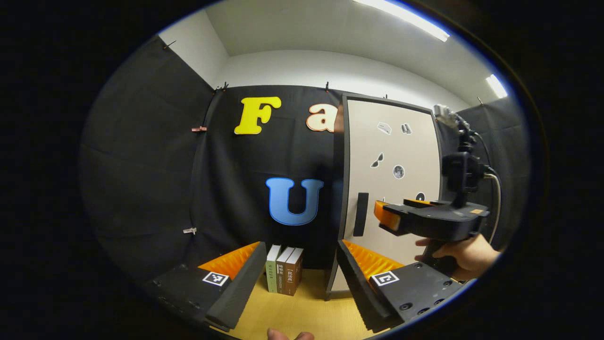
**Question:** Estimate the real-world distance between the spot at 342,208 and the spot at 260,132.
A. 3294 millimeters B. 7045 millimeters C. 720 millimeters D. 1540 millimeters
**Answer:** C

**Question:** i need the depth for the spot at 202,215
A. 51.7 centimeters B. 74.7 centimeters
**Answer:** B

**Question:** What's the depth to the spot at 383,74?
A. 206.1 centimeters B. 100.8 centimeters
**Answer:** B

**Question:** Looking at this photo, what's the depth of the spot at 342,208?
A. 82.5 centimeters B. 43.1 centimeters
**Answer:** B

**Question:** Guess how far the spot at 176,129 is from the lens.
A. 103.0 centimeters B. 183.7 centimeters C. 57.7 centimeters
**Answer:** C

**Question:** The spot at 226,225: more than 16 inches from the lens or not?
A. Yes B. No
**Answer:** A

